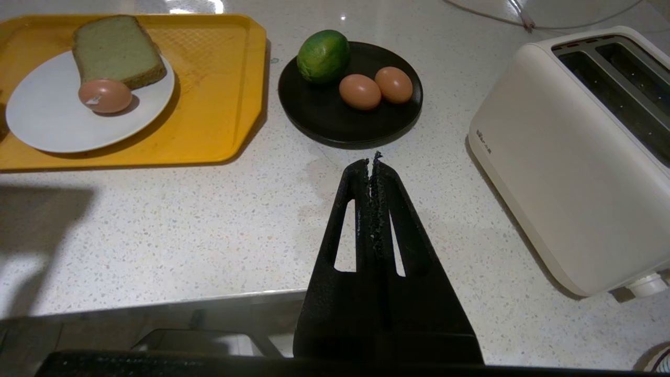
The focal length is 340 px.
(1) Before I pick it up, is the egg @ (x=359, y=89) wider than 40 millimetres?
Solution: yes
